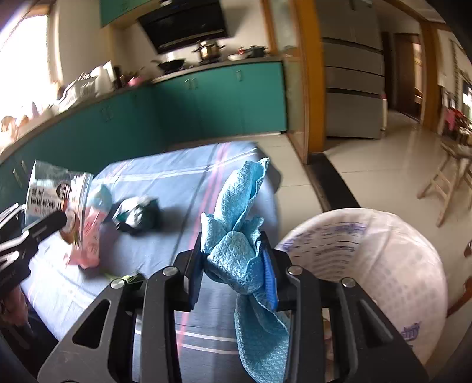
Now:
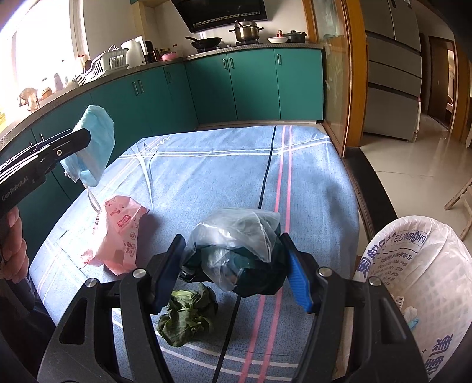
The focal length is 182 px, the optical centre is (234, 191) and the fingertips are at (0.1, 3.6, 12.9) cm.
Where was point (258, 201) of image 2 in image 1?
[186, 211]
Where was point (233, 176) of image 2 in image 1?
[172, 193]
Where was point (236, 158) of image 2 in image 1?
[177, 178]
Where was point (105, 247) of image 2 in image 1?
[76, 249]
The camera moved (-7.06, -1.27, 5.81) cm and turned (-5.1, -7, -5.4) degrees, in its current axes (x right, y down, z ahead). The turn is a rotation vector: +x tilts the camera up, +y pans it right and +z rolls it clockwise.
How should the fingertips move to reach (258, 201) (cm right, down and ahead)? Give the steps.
Match in image 1: (186, 211)
Lens distortion: small
With the camera's turn undone = (186, 211) rotated by (5.1, 7, 5.4) degrees = (208, 191)
Shift in x = 208 − 258 = -50 px
Pixels from centre = 208 − 234 = -26 px
Depth = (focal length × move right − pixels from centre × move ahead) ÷ shift = (182 × (-7.06) − (-26) × 5.81) ÷ (-50) = (-1284.92 − (-151.06)) ÷ (-50) = -1133.86 ÷ (-50) = 22.7 cm
Right of the camera = (x − centre x) × depth ÷ focal length = (258 − 234) × 22.7 ÷ 182 = 3.0 cm
Down from the camera = (y − centre y) × depth ÷ focal length = (201 − 191) × 22.7 ÷ 182 = 1.2 cm
Offset = (right, down, depth) − fingertips = (3.0, 1.2, 22.7) − (0.1, 3.6, 12.9) = (2.9, -2.4, 9.8) cm
Between the fingers? no
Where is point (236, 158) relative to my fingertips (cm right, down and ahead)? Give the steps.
Match in image 1: (177, 178)
Lens distortion: small
With the camera's turn undone = (177, 178) rotated by (5.1, 7, 5.4) degrees = (202, 158)
Shift in x = 202 − 236 = -34 px
Pixels from centre = 202 − 234 = -32 px
Depth = (focal length × move right − pixels from centre × move ahead) ÷ shift = (182 × (-7.06) − (-32) × 5.81) ÷ (-34) = (-1284.92 − (-185.92)) ÷ (-34) = -1099 ÷ (-34) = 32.3 cm
Right of the camera = (x − centre x) × depth ÷ focal length = (236 − 234) × 32.3 ÷ 182 = 0.4 cm
Down from the camera = (y − centre y) × depth ÷ focal length = (158 − 191) × 32.3 ÷ 182 = -5.9 cm
Offset = (right, down, depth) − fingertips = (0.4, -5.9, 32.3) − (0.1, 3.6, 12.9) = (0.3, -9.5, 19.4) cm
Between the fingers? no
